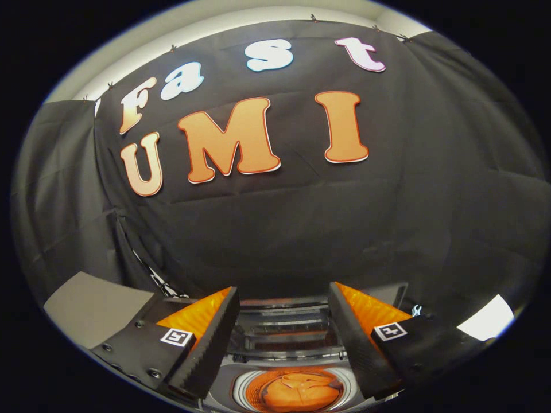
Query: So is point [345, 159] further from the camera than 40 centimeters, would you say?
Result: Yep.
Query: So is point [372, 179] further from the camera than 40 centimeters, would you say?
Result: Yep.
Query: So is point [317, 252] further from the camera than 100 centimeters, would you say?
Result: Nope.
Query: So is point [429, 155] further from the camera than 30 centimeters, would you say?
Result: Yep.
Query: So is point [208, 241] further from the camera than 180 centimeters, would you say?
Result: Nope.
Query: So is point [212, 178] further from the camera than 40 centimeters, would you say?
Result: Yep.
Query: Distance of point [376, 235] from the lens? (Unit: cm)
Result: Around 65.9 centimeters.
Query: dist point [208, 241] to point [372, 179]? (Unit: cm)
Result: Around 72.9 centimeters.
